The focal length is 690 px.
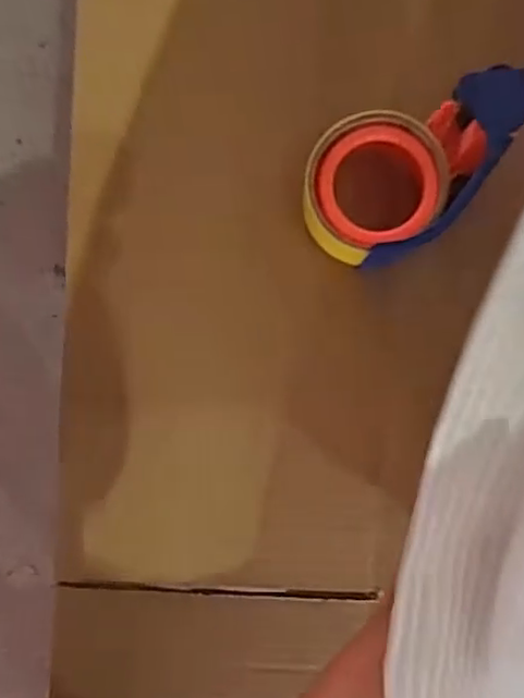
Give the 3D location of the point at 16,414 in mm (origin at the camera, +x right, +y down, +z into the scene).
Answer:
(-305, 82, 847)

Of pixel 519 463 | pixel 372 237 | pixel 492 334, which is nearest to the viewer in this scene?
pixel 492 334

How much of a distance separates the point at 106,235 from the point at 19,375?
0.471m

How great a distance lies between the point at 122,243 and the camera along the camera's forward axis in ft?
1.448

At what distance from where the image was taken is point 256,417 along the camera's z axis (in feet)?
1.487

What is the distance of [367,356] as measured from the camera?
460 mm

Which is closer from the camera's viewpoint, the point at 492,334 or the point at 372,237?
the point at 492,334

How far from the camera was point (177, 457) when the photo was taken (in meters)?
0.447

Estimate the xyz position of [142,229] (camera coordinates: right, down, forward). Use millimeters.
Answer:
(-76, -76, 442)

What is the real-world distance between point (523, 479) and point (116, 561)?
0.850ft

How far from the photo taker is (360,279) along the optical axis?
45.4cm

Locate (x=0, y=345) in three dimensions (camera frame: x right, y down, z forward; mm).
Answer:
(-320, -4, 839)

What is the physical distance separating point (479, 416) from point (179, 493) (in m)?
0.215

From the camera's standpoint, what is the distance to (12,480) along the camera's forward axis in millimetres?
838

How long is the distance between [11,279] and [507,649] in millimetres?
704

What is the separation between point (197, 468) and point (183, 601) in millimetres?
85

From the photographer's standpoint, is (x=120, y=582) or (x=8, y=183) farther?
(x=8, y=183)

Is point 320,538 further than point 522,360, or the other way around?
point 320,538

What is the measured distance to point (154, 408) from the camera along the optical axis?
1.470 feet

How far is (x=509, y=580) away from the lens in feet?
1.062

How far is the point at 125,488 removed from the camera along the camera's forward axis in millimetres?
446

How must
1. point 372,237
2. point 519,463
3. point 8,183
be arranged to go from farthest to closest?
1. point 8,183
2. point 372,237
3. point 519,463

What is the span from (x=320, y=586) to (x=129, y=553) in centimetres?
12.9
